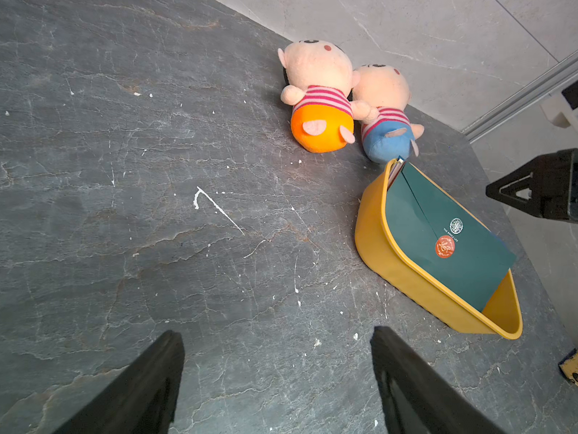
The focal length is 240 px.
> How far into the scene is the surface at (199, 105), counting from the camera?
Approx. 0.304 m
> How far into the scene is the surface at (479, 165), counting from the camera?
Approx. 0.704 m
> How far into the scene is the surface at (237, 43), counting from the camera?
Approx. 0.397 m
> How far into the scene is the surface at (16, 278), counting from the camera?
Approx. 0.162 m
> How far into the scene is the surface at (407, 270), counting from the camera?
Approx. 0.291 m
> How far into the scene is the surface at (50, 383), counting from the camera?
Approx. 0.152 m
